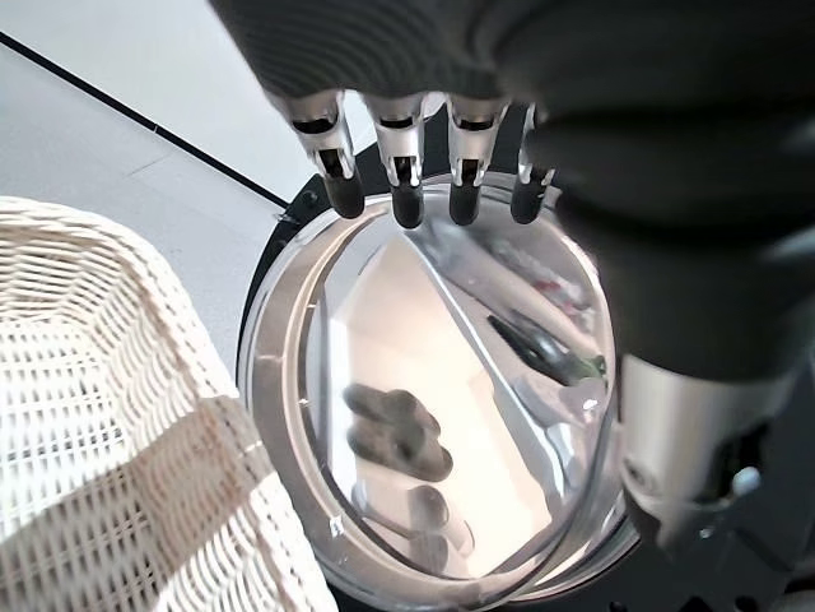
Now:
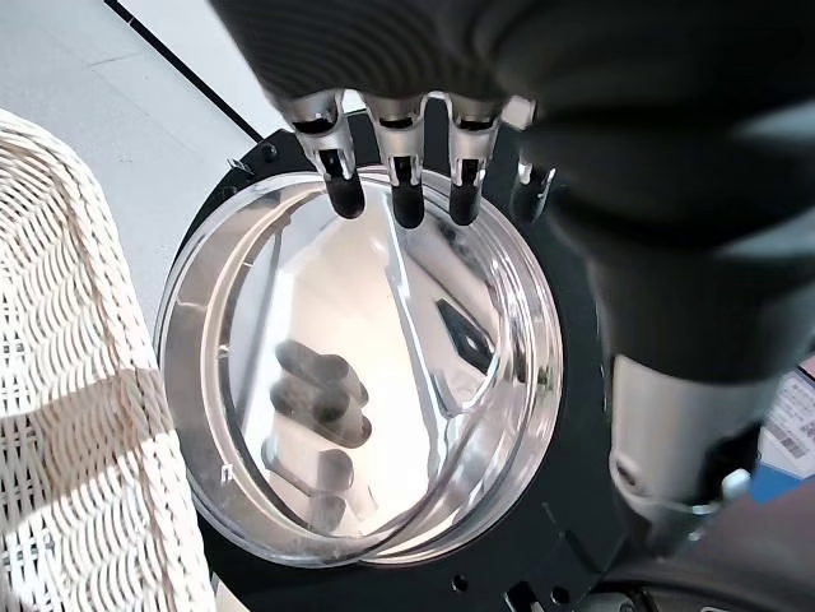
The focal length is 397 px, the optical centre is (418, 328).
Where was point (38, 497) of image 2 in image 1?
[160, 584]
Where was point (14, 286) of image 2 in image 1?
[102, 374]
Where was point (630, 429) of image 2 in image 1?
on the gripper
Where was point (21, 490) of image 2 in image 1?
[142, 580]
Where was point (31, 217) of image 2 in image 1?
[106, 304]
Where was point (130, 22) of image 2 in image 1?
[155, 130]
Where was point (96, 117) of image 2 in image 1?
[142, 219]
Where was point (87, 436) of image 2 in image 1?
[197, 510]
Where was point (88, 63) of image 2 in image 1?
[126, 173]
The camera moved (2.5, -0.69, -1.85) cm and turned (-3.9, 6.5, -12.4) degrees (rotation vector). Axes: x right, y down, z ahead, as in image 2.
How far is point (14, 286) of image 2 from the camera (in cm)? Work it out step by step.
Match in image 1: (102, 374)
Lens distortion: small
Corrected for the turn = (102, 374) rotated by (3.9, -6.5, 12.4) degrees = (21, 269)
Disparity in y = 269 - 286 = -17 px
Pixels from centre = 269 - 328 = -59 px
Depth = (focal length · move down - pixels from centre · move ahead) / disparity = (397 · (-0.69) - (-59) · (-1.85)) / (-17) = (-273.93 - 109.15) / (-17) = -383.08 / (-17) = 22.5 cm
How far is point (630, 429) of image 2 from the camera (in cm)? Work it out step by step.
Match in image 1: it moves with the camera, so can't triangulate
Depth ≈ 7.6 cm
